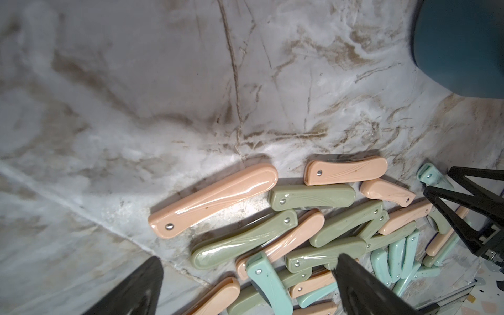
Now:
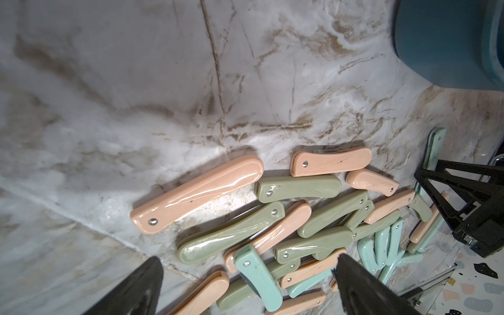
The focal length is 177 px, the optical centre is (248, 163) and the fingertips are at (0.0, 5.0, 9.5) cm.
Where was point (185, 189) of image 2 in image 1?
[201, 196]
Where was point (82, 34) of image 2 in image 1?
[112, 48]
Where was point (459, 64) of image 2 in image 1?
[483, 74]
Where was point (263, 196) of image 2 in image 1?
[276, 204]
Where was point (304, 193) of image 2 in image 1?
[317, 202]
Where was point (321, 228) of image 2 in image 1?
[334, 238]
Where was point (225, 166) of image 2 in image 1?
[240, 173]
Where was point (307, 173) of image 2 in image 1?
[321, 181]
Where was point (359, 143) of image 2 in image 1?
[375, 152]
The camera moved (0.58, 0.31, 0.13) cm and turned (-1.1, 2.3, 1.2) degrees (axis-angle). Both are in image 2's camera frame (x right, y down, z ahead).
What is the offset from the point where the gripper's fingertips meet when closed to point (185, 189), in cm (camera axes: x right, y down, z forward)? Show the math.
Same point in image 1: (201, 196)
Lens distortion: small
Corrected for the turn = (201, 196) rotated by (1.1, -2.3, -1.2) degrees = (194, 194)
Shift in x = 194 − 185 = 9 px, too small to triangulate
Depth by eye ≈ 12.4 cm
Right of the camera = (x − centre x) × depth ÷ focal length = (185 − 248) × 12.4 ÷ 177 = -4.4 cm
Down from the camera = (y − centre y) × depth ÷ focal length = (189 − 163) × 12.4 ÷ 177 = 1.8 cm
Offset = (right, down, depth) − fingertips = (-4.4, 1.8, 12.4) − (0.0, 5.0, 9.5) = (-4.4, -3.2, 2.9) cm
Between the fingers? no
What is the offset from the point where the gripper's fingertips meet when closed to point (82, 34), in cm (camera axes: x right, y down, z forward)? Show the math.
Same point in image 1: (112, 48)
Lens distortion: small
Corrected for the turn = (112, 48) rotated by (1.1, -2.3, -1.2) degrees = (96, 42)
Shift in x = 96 − 82 = 14 px
Pixels from centre = 96 − 248 = -152 px
Depth = (focal length × move right − pixels from centre × move ahead) ÷ shift = (177 × 0.58 − (-152) × 0.13) ÷ 14 = (102.66 − (-19.76)) ÷ 14 = 122.42 ÷ 14 = 8.7 cm
Right of the camera ≈ -8.2 cm
Down from the camera ≈ -5.9 cm
Offset = (right, down, depth) − fingertips = (-8.2, -5.9, 8.7) − (0.0, 5.0, 9.5) = (-8.2, -10.9, -0.8) cm
Between the fingers? no
